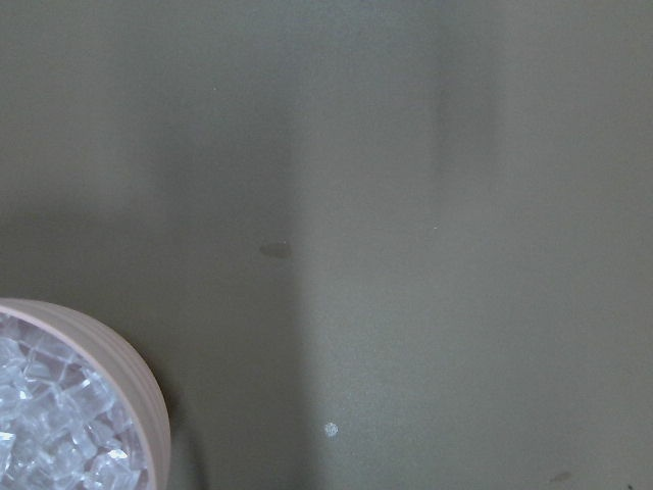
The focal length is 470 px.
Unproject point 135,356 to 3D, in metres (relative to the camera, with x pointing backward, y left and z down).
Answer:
(-0.289, 0.118, 0.069)

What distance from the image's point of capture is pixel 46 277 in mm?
343

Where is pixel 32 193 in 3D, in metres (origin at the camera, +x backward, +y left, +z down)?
(-0.336, 0.211, -0.036)

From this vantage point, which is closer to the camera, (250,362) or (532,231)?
(532,231)

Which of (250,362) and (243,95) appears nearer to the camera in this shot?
(243,95)

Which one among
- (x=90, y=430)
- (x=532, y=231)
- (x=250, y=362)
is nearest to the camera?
(x=90, y=430)

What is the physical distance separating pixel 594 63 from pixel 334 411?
0.963 ft

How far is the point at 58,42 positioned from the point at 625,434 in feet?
1.574

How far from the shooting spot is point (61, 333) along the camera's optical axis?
244mm

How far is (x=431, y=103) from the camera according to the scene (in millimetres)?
313

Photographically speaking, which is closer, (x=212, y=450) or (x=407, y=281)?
(x=407, y=281)

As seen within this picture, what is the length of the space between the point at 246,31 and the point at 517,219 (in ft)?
0.728

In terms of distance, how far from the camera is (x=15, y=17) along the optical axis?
323mm

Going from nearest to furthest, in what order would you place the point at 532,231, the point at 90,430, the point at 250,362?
the point at 90,430, the point at 532,231, the point at 250,362

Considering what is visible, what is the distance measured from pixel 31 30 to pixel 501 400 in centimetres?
41.7

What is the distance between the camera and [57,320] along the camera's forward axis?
25.6cm

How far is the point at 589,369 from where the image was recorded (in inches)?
12.86

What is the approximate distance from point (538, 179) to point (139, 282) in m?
0.286

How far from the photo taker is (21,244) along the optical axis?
34.1 cm

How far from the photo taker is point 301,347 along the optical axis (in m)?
0.337

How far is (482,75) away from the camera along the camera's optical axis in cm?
31.0

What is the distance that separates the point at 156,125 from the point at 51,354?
6.39 inches

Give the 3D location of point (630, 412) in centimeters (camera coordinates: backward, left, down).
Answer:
(-32.8, -21.1, 11.8)
